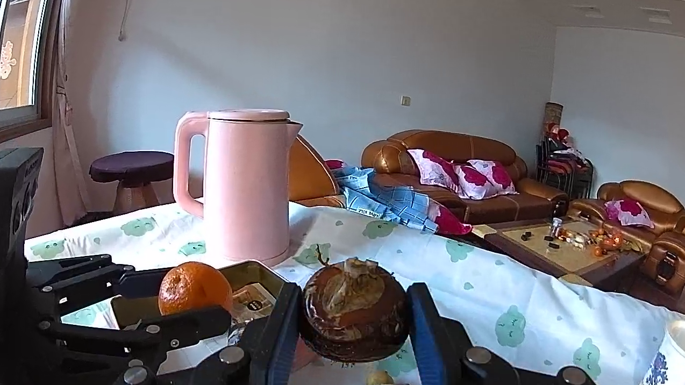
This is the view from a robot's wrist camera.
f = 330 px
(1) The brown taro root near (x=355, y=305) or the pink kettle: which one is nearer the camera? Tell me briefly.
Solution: The closer one is the brown taro root.
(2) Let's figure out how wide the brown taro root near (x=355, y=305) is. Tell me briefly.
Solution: It measures about 3.5 cm.
